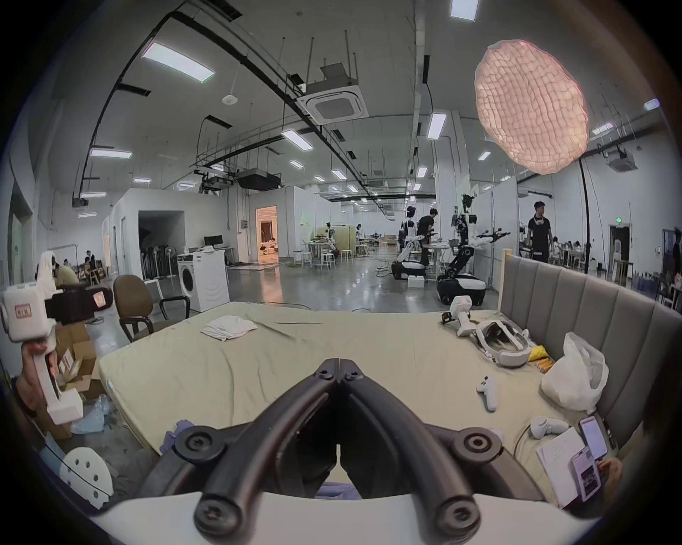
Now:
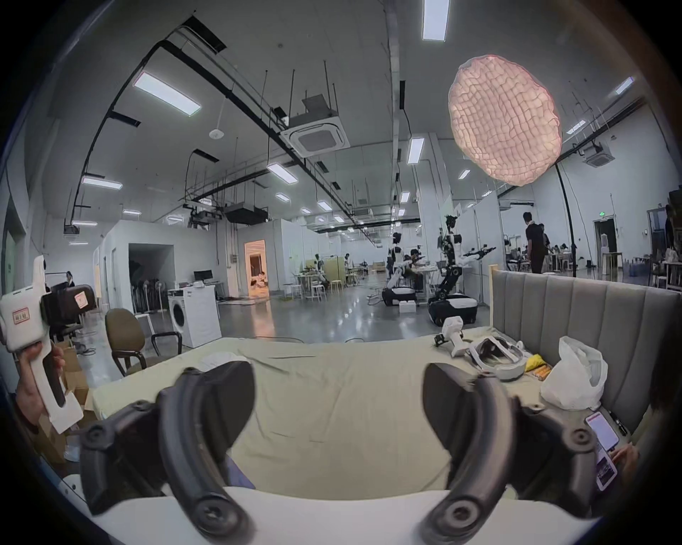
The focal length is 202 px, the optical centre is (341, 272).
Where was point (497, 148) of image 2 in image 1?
[521, 133]
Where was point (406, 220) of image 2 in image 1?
[421, 195]
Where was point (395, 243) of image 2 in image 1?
[409, 217]
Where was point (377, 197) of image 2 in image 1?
[393, 169]
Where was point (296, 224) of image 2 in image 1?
[309, 192]
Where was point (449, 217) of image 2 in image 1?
[465, 196]
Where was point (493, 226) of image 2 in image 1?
[510, 211]
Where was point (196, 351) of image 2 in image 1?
[204, 315]
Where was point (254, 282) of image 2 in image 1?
[264, 248]
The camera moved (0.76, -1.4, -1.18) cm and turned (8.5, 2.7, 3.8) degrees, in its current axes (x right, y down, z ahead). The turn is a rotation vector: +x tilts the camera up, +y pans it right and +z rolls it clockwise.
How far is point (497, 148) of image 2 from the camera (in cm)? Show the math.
Match in image 1: (521, 133)
Lens distortion: too large to triangulate
Depth ≈ 87.1 cm
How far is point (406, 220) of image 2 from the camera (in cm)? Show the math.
Match in image 1: (421, 195)
Lens distortion: too large to triangulate
Depth ≈ 758.8 cm
